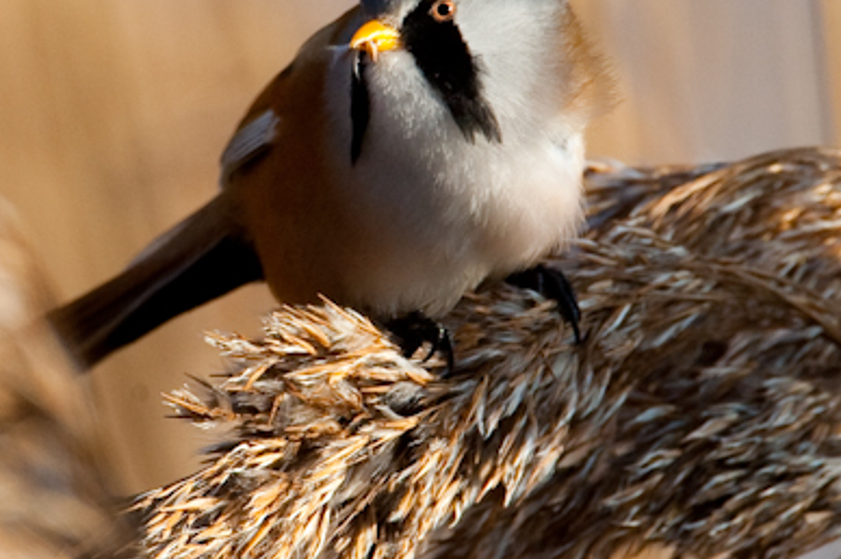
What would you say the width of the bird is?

61 mm

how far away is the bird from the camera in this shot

296 mm

